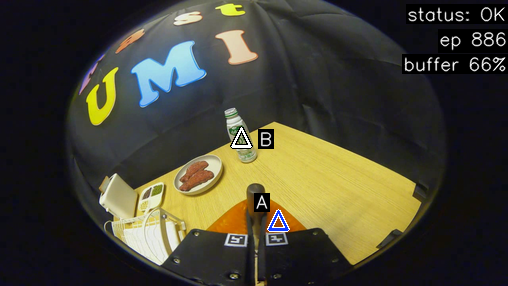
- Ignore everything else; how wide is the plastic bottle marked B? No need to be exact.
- 6 centimetres.
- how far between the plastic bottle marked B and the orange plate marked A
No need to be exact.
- 30 centimetres.
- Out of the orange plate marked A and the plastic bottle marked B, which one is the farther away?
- The plastic bottle.
